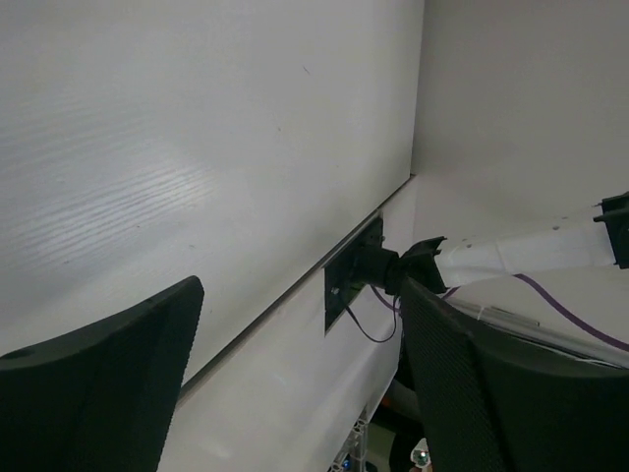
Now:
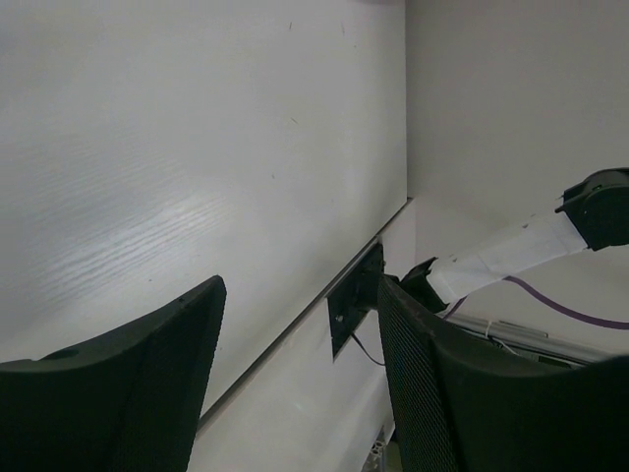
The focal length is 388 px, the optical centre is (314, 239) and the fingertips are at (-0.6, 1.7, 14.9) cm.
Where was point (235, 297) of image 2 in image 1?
[225, 262]
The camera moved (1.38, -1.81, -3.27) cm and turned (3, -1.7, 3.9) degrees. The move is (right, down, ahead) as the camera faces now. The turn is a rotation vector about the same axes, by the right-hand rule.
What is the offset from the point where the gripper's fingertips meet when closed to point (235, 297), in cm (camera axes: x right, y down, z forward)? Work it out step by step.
In image 1: (225, 262)
Lens distortion: small
Corrected for the turn = (225, 262) rotated by (-3, 1.7, -3.9) degrees = (239, 288)
Disparity in y = 288 - 297 = -9 px, too small to triangulate
Depth ≈ 40.0 cm
Right of the camera = (x - centre x) * depth / focal length = (235 - 314) * 40.0 / 388 = -8.1 cm
Down from the camera = (y - centre y) * depth / focal length = (297 - 239) * 40.0 / 388 = 6.0 cm
From the fingertips = (right, down, depth) - fingertips = (-8.1, 6.0, 40.0) - (-0.6, 1.7, 14.9) = (-7.5, 4.3, 25.1) cm
Would closing now pinch that exact spot? no
